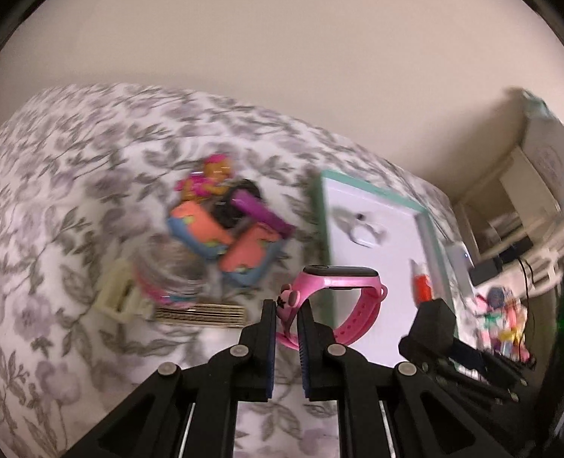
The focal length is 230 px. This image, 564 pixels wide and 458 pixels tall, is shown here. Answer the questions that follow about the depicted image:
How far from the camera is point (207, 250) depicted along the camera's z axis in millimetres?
217

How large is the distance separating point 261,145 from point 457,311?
0.455 m

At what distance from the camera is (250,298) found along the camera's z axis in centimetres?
22.3

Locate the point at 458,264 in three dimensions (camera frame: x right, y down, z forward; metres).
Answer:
(0.354, 0.064, 0.361)

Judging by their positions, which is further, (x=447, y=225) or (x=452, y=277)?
(x=447, y=225)

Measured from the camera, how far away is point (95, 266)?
0.181 m

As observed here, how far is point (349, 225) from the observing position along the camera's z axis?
0.319m

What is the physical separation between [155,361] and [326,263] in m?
0.203

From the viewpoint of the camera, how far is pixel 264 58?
1.178 ft

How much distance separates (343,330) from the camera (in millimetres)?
132

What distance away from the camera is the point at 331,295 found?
0.223m

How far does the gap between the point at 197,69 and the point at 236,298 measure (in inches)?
17.72

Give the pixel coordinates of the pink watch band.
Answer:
[337, 301]

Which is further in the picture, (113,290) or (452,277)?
(452,277)

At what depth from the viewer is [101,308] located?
144 millimetres

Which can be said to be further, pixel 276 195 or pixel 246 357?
pixel 276 195

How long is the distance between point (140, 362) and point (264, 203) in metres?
0.230

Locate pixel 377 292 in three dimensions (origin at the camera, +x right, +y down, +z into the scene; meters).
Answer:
(0.055, 0.036, 0.121)
